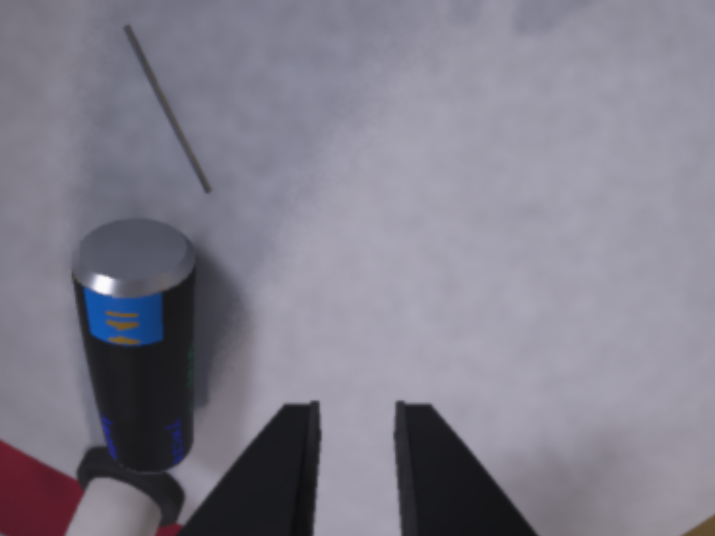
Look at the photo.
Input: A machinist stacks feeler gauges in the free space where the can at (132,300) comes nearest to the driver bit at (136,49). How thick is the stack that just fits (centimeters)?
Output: 2
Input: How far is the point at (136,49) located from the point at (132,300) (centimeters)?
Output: 10
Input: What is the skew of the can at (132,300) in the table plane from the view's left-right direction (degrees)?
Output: 77
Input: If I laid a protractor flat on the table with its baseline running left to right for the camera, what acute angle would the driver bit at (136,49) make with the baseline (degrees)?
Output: 70
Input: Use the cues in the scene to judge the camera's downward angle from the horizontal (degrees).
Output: 57
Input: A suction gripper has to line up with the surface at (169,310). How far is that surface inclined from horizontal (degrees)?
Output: 59
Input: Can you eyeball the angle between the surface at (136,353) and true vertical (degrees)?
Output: 65
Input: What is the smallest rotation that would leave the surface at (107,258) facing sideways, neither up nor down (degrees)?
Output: 0
